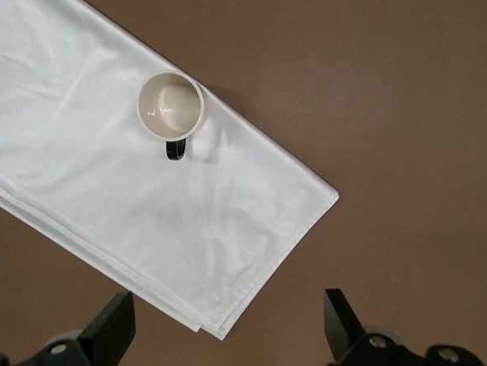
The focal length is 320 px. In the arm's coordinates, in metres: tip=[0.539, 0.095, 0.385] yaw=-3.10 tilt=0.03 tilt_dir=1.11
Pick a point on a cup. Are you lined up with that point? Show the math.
Cup: pixel (170, 99)
Going straight down, the gripper lands at: (246, 179)
Offset right in the picture ≈ -0.120 m
Offset up in the picture ≈ 0.132 m
Picture right, in the arm's axes = (cos(yaw), sin(yaw)) = (cos(-3.10), sin(-3.10)) = (-0.999, -0.042)
Picture up, in the arm's axes = (-sin(yaw), cos(yaw)) = (0.042, -0.999)
Move = offset right × picture right + offset up × picture up = -0.120 × (-0.999, -0.042) + 0.132 × (0.042, -0.999) = (0.125, -0.127) m
Target = tip + move = (0.539, 0.095) + (0.125, -0.127) = (0.664, -0.032) m
Distance to move = √(0.125² + (-0.127)²) = 0.178 m
Lined up (within 0.02 m)? 0.178 ≥ 0.02, so no
